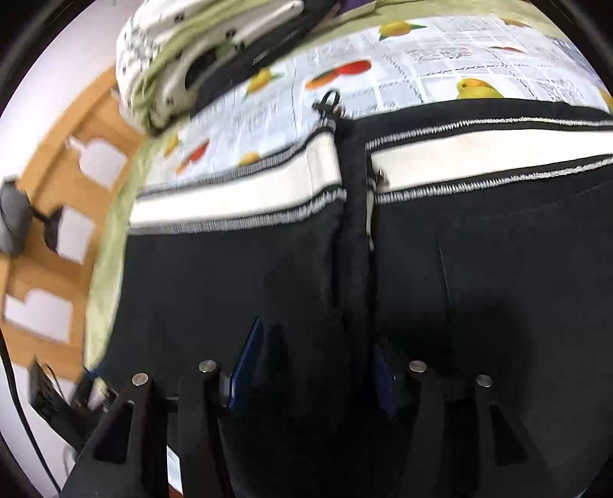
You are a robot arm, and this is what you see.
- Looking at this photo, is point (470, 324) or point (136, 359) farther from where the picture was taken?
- Point (136, 359) is farther.
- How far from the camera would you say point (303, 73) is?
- Approximately 25.2 cm.
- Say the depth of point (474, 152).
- 9.5 cm.
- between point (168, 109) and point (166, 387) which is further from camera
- The more distant is point (168, 109).
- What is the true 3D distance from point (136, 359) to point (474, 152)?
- Looks like 31.5 cm.
